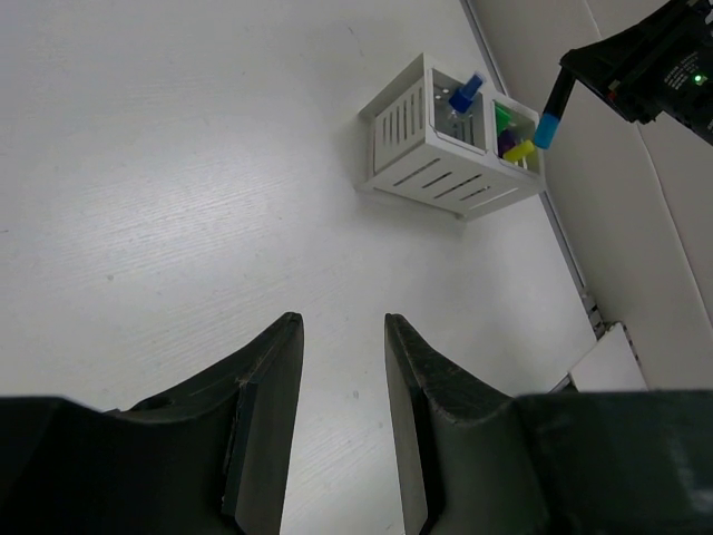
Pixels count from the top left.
As far as I can tell, the surface at <592, 181> is 73 cm from the camera.
From where the picture was taken, the surface at <147, 93> is about 42 cm away.
The surface at <468, 275> sits 60 cm from the camera.
As far as I can tell, the surface at <481, 342> is 59 cm from the camera.
The camera sees the surface at <497, 301> at a depth of 62 cm.
